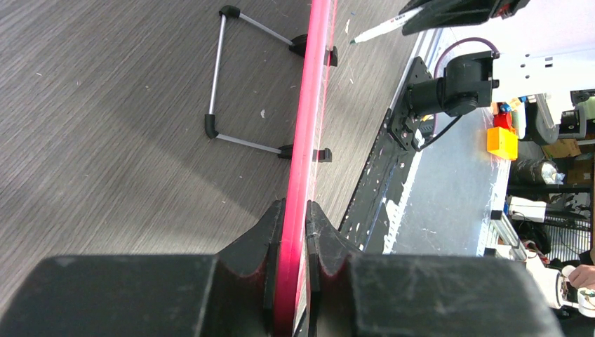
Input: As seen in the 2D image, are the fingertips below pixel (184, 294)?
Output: no
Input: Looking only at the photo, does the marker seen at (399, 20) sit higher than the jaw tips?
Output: yes
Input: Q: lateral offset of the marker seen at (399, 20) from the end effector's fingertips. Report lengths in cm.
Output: right by 10.7 centimeters
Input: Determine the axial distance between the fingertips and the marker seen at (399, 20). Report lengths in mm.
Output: 231 millimeters
